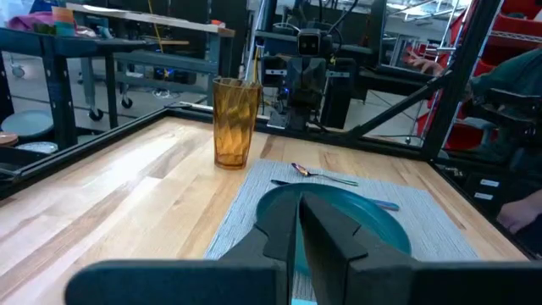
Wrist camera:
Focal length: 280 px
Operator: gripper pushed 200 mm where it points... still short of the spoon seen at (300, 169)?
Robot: Yes.
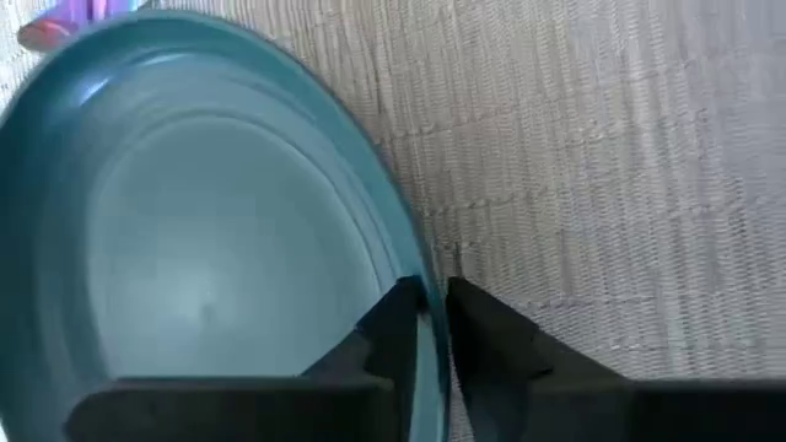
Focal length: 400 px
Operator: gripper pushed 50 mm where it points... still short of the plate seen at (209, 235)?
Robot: No.
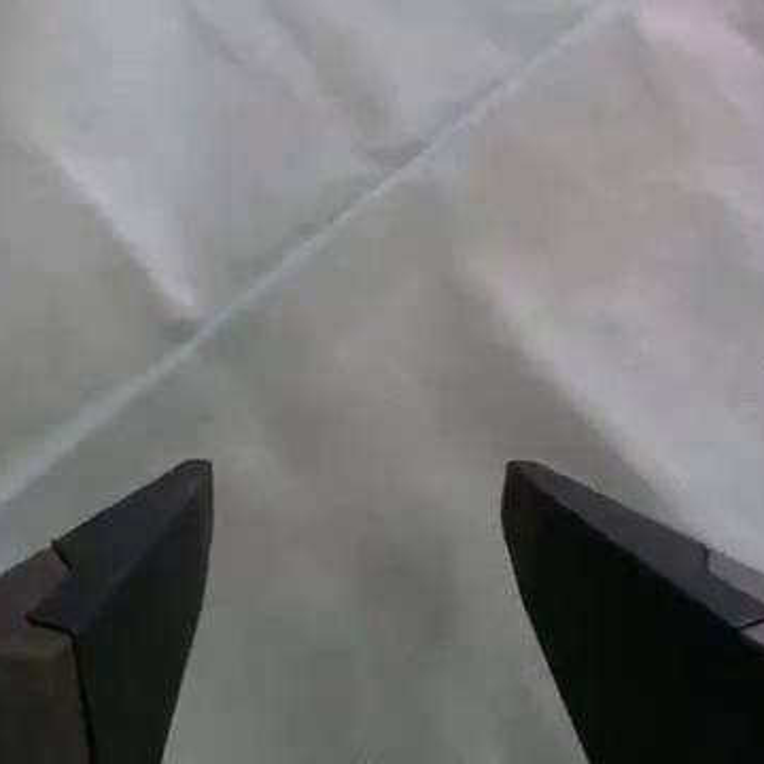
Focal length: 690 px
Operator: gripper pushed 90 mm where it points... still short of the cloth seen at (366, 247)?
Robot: No.
